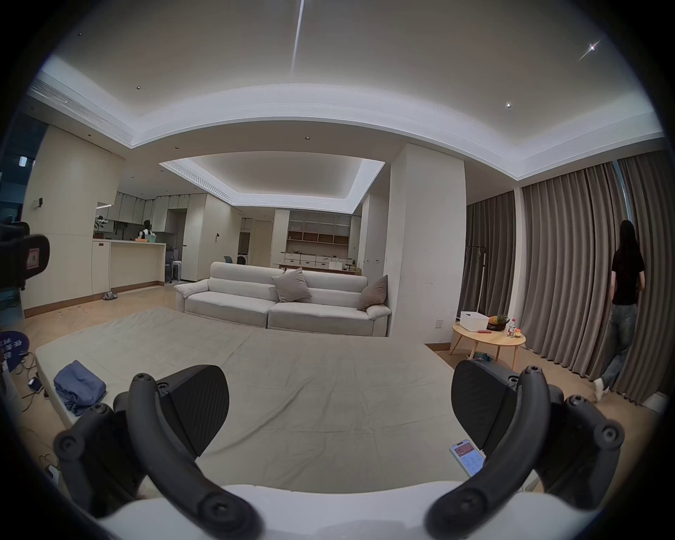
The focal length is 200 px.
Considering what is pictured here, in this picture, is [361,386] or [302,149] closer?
[361,386]

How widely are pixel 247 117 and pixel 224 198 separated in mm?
4177

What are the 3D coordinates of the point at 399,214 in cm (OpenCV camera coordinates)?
(69.4, -62.2, 211.4)

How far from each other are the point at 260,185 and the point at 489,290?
5658mm

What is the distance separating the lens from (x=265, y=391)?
0.59 metres

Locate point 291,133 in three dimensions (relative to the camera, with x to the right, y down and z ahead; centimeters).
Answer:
(-53.3, -158.8, 194.2)

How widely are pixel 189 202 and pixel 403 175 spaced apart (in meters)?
5.35

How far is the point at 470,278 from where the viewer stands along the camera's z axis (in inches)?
133.09

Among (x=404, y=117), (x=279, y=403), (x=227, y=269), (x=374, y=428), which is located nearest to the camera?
(x=374, y=428)

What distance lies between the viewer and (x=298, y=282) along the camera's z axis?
2.54 m

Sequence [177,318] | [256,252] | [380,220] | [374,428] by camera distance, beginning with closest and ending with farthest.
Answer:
[374,428] < [177,318] < [380,220] < [256,252]

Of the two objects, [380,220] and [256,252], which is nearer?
[380,220]

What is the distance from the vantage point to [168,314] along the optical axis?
1.07 meters

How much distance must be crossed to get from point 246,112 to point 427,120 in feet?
6.91

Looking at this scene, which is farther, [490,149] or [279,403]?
[490,149]

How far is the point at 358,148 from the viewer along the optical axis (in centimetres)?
220.5

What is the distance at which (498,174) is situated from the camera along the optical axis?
1977mm

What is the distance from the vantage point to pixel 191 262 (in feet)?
14.39

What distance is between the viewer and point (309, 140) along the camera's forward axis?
2.09 meters

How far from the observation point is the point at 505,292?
96.38 inches

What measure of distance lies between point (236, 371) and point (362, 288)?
2.18 meters

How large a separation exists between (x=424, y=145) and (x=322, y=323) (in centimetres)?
233.1

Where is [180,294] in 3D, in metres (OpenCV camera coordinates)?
(-1.976, 0.301, 2.014)
